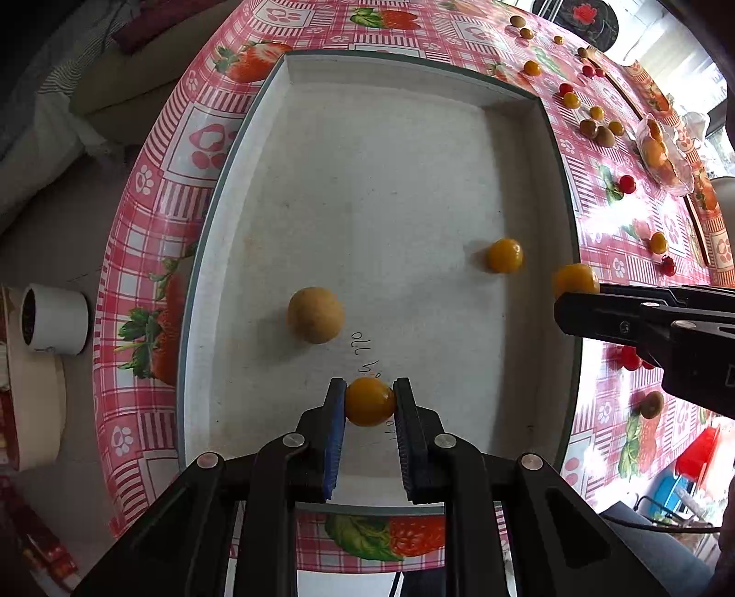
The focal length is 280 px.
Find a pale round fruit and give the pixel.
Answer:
(315, 315)

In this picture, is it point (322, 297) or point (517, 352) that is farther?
point (517, 352)

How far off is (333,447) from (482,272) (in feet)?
0.431

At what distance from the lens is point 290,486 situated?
64 mm

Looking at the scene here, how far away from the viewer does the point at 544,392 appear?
15.2 centimetres

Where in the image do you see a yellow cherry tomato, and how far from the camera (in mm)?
(370, 401), 113 mm

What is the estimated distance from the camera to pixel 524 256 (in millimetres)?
165

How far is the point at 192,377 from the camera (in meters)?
0.120

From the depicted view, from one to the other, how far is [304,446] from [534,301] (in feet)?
0.526

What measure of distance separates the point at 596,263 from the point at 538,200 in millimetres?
75

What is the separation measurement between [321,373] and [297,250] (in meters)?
0.071

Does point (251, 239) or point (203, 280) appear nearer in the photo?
point (203, 280)

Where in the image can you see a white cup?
(54,320)

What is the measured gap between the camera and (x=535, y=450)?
14.7 centimetres

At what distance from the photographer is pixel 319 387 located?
0.148 m

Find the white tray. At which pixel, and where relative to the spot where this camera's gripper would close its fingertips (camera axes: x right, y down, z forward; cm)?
(377, 184), offset (0.5, -11.5, 3.4)

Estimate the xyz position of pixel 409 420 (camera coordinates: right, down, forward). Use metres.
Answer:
(0.013, 0.037, 0.092)

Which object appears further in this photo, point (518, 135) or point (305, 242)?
point (518, 135)

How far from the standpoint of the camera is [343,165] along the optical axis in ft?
0.543

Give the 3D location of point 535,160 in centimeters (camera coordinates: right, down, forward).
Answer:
(13.0, -12.0, 17.1)

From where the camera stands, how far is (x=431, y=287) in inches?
6.22
